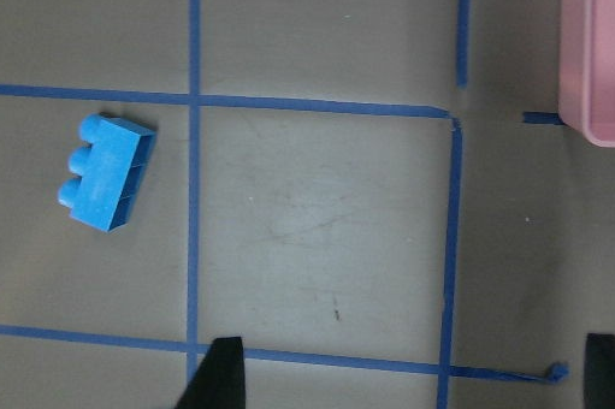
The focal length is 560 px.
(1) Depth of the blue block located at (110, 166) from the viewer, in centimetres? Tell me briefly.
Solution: It's 49.0 cm away.
